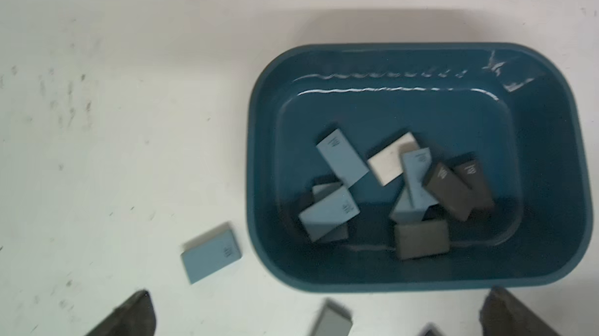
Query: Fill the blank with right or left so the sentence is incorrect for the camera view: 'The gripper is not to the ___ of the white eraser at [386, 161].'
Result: left
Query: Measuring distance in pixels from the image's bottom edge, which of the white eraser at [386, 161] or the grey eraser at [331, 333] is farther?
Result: the white eraser
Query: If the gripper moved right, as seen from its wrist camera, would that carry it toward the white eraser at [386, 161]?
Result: yes
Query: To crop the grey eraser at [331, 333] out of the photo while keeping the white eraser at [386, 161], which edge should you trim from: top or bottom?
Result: bottom
